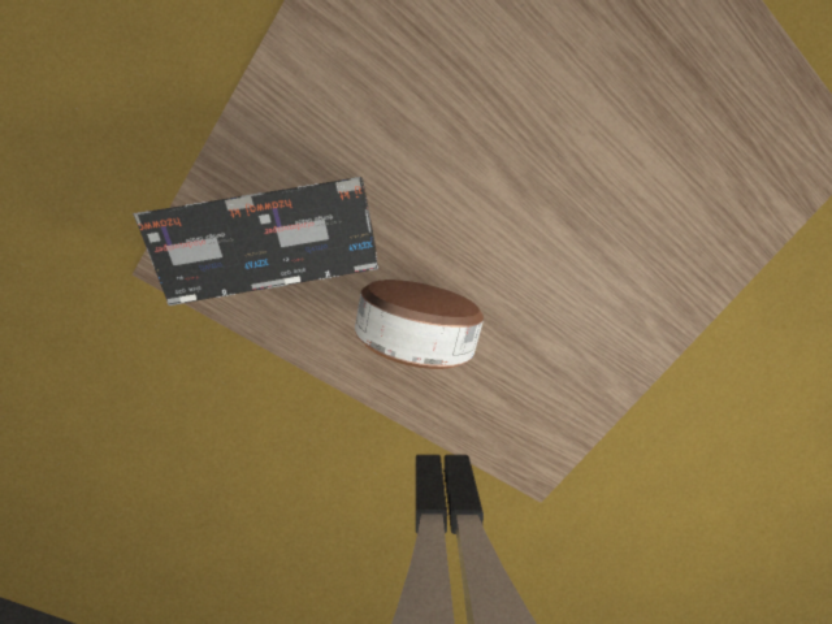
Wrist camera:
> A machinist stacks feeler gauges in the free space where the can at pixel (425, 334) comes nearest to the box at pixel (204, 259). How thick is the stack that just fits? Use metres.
0.019 metres
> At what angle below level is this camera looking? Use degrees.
70 deg
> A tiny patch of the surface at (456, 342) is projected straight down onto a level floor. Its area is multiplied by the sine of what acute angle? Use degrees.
63 deg
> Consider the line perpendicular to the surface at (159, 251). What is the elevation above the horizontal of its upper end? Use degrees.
90 deg
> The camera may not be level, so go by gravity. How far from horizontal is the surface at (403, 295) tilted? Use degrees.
90 deg
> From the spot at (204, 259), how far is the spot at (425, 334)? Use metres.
0.126 metres
